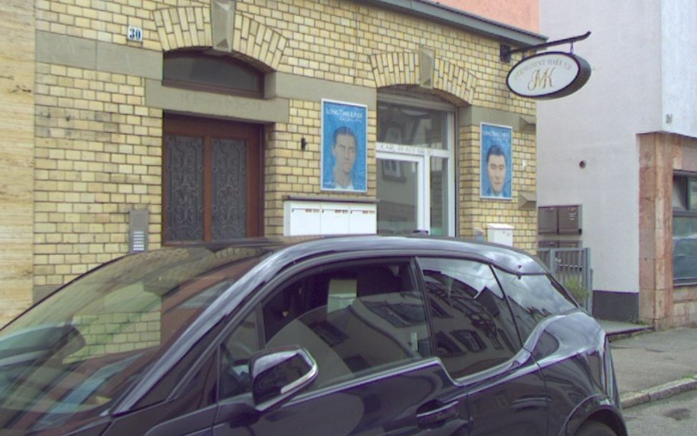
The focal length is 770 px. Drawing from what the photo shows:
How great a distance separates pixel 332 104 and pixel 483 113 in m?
2.33

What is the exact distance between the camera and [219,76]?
8.05m

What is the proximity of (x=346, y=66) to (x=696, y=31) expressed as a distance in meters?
7.38

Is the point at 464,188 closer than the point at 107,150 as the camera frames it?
No

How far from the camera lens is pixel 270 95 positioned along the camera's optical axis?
730 cm

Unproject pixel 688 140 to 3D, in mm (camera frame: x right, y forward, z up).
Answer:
(5321, 12554, 1185)

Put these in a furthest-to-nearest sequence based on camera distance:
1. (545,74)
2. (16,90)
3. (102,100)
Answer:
(545,74) → (102,100) → (16,90)

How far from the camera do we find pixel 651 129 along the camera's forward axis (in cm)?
1206

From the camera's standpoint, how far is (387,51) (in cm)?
816

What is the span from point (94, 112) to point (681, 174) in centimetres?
1012

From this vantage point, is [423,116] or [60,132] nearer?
[60,132]

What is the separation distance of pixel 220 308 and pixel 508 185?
613 centimetres

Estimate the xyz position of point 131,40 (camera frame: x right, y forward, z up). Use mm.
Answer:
(-1788, 6207, 1400)

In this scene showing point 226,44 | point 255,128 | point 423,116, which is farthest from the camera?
point 423,116

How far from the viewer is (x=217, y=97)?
6.75 meters

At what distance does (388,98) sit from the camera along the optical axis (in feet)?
27.7

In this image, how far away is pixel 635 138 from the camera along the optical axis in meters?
12.2

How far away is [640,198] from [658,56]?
2.07 m

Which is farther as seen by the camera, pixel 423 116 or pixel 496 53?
pixel 423 116

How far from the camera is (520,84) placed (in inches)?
366

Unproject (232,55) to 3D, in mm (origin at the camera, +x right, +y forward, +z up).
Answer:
(-1085, 7064, 1447)

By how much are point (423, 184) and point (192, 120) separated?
448cm

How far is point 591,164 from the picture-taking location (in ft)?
41.6
